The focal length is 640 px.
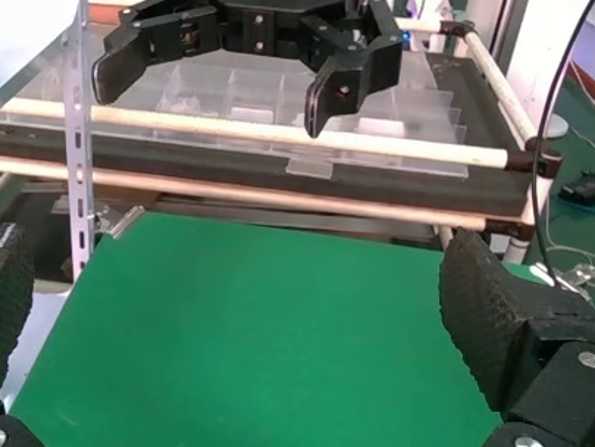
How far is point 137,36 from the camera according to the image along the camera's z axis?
303mm

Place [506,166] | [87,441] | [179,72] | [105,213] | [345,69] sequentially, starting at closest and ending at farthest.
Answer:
[345,69]
[87,441]
[105,213]
[506,166]
[179,72]

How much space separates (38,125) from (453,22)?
0.974m

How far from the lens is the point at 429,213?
1.004 meters

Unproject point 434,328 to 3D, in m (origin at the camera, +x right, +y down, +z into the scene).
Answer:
(0.141, 0.111, 0.704)

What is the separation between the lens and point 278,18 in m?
0.317

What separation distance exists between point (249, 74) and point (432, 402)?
0.764 metres

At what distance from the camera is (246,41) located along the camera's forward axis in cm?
33.2

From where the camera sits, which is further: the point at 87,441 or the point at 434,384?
the point at 434,384

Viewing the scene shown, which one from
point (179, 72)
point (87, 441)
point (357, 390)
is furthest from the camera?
point (179, 72)

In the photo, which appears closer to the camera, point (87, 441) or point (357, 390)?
point (87, 441)

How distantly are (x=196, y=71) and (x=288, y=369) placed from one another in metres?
0.722

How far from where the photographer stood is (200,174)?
99.9cm

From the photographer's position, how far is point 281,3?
1.040ft

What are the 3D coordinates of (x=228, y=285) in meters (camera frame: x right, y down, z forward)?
(-0.079, 0.070, 0.710)

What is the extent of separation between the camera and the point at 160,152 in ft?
3.351

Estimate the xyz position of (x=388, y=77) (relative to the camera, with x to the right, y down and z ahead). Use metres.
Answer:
(0.041, -0.068, 0.303)

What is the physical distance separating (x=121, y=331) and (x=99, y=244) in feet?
0.493

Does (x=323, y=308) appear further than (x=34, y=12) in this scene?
Yes

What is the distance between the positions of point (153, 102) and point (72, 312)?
51.7cm

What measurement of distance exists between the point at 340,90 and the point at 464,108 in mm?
1028

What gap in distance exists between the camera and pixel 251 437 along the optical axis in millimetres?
553

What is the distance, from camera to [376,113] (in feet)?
3.538
